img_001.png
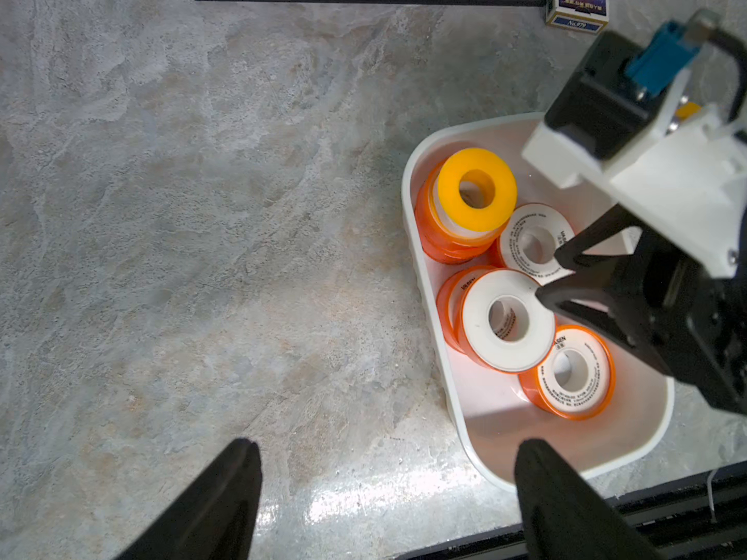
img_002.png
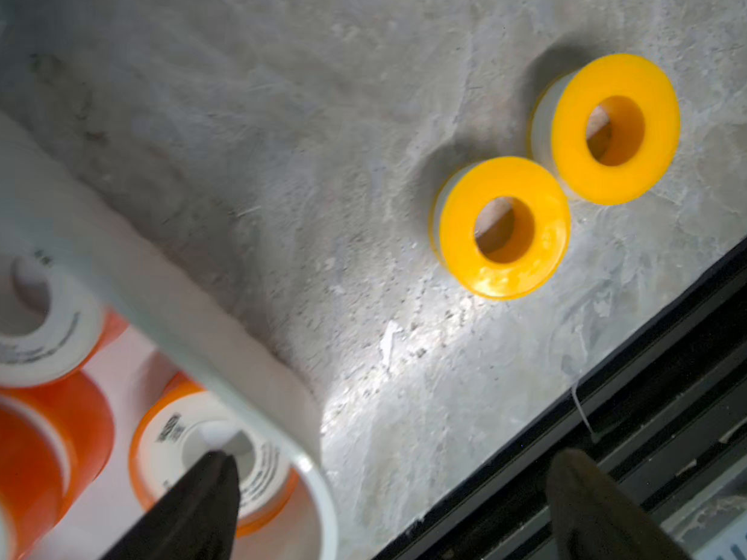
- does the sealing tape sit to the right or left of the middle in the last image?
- Left.
